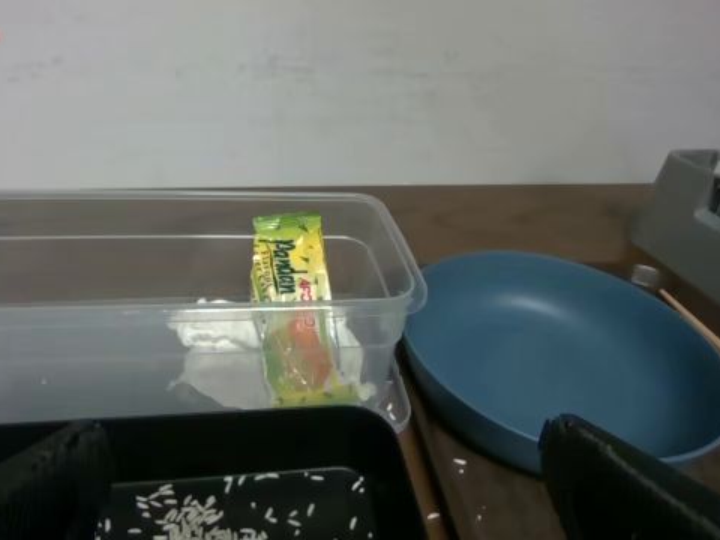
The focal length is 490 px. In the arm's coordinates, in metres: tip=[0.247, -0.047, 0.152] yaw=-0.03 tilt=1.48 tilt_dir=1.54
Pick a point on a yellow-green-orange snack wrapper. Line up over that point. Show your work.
Yellow-green-orange snack wrapper: pixel (291, 278)
Where the gripper would land: below the image
Error right in the image ≈ -0.013 m
Error up in the image ≈ 0.202 m
Image right, in the arm's axes = (cos(yaw), sin(yaw)) = (cos(-0.03), sin(-0.03)) = (1.000, -0.030)
Image up, in the arm's axes = (-sin(yaw), cos(yaw)) = (0.030, 1.000)
Move = error right * image right + error up * image up = -0.013 * (1.000, -0.030) + 0.202 * (0.030, 1.000) = (-0.007, 0.202) m
Goal = tip + move = (0.247, -0.047) + (-0.007, 0.202) = (0.240, 0.155) m
Distance to move = sqrt((-0.007)^2 + 0.202^2) = 0.202 m
Already lined up (within 0.02 m)? 0.202 >= 0.02, so no
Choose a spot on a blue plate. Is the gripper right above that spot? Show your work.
Blue plate: pixel (540, 339)
Where the gripper would land: below the image
Error right in the image ≈ 0.180 m
Error up in the image ≈ 0.229 m
Image right, in the arm's axes = (cos(yaw), sin(yaw)) = (cos(-0.03), sin(-0.03)) = (1.000, -0.030)
Image up, in the arm's axes = (-sin(yaw), cos(yaw)) = (0.030, 1.000)
Move = error right * image right + error up * image up = 0.180 * (1.000, -0.030) + 0.229 * (0.030, 1.000) = (0.187, 0.224) m
Goal = tip + move = (0.247, -0.047) + (0.187, 0.224) = (0.434, 0.177) m
Distance to move = sqrt(0.187^2 + 0.224^2) = 0.292 m
Lined up (within 0.02 m)? 0.292 >= 0.02, so no
